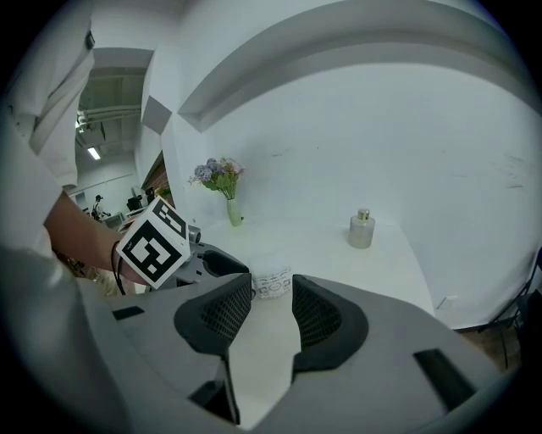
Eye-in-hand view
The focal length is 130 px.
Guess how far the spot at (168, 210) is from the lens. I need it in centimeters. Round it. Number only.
14

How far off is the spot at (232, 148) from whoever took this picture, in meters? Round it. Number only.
0.65

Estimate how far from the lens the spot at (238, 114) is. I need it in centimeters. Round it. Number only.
55

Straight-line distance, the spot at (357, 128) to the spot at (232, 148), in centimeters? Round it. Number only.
60

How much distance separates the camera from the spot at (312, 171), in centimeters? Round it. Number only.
47

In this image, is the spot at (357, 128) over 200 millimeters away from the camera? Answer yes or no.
Yes

